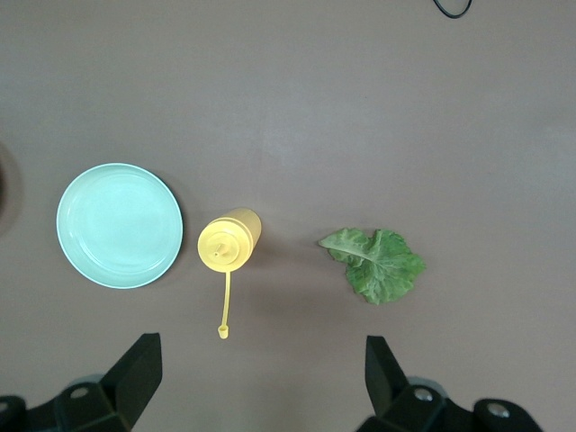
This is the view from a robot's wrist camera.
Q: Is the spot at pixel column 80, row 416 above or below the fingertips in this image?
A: Below
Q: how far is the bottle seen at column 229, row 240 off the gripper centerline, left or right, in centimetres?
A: 5.6 centimetres to the left
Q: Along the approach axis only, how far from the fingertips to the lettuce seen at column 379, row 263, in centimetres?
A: About 38.5 centimetres
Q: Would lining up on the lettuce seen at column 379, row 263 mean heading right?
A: Yep
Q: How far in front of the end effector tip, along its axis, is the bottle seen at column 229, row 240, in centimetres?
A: About 24.1 centimetres
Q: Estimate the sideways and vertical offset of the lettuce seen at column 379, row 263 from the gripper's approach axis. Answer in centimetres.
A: 15.6 centimetres to the right / 5.8 centimetres down
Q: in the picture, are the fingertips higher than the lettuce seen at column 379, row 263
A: Nope
